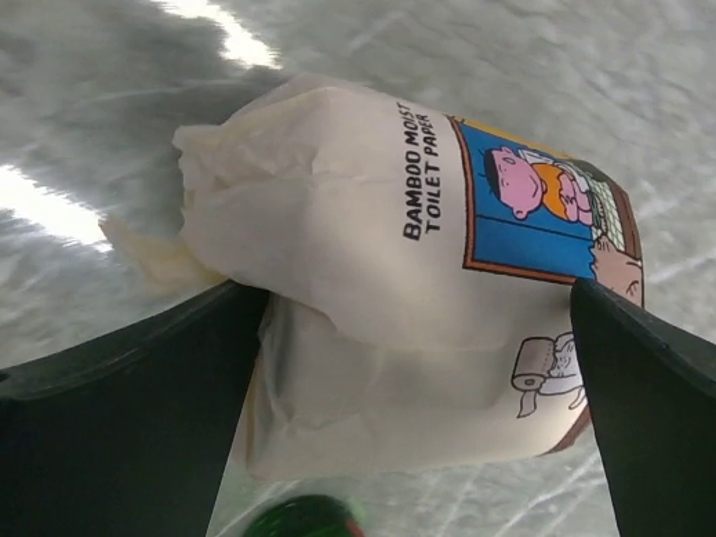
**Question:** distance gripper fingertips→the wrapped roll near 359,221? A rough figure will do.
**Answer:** approx 0.03 metres

